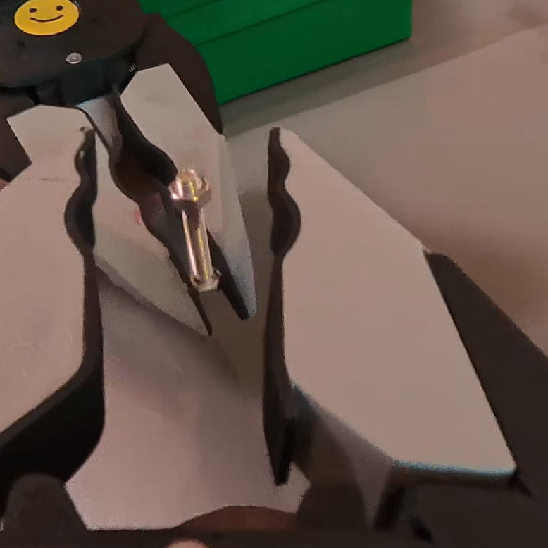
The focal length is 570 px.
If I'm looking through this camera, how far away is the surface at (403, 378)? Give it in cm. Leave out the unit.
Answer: 7.9
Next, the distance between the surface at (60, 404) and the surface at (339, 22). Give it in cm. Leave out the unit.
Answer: 35.7
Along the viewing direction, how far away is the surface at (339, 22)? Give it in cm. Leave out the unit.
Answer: 36.6
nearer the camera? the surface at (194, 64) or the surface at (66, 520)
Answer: surface at (66, 520)
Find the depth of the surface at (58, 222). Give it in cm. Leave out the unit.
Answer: 9.3
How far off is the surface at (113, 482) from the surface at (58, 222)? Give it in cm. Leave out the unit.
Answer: 15.8
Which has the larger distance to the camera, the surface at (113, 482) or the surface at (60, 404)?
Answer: surface at (113, 482)
